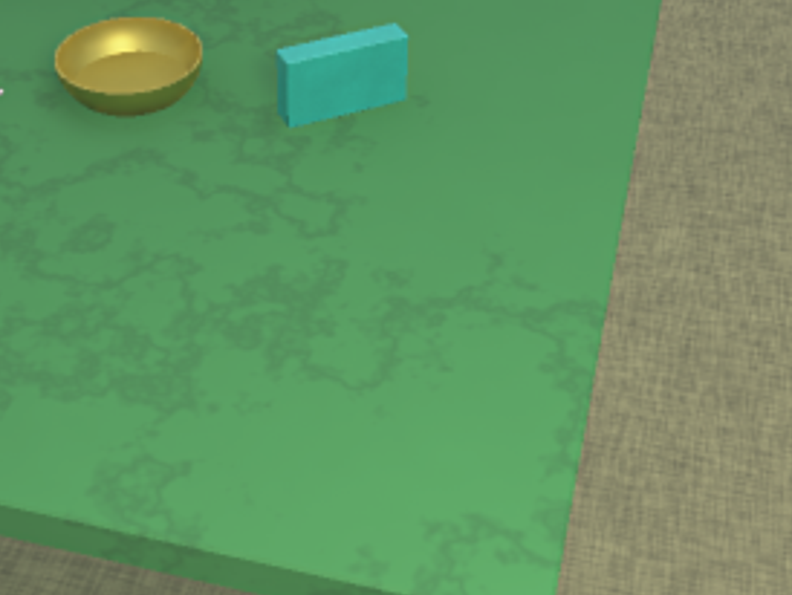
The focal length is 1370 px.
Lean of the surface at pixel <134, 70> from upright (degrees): 90 degrees
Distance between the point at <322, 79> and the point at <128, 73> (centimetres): 15.7 centimeters
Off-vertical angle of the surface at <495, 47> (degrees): 90 degrees
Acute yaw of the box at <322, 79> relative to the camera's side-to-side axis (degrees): 25 degrees
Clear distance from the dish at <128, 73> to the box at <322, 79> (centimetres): 6.1 centimeters
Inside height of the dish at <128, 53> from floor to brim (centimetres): 2.3 centimeters
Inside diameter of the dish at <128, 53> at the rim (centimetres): 10.2 centimeters
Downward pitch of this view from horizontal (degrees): 41 degrees
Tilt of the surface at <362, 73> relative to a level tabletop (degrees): 90 degrees
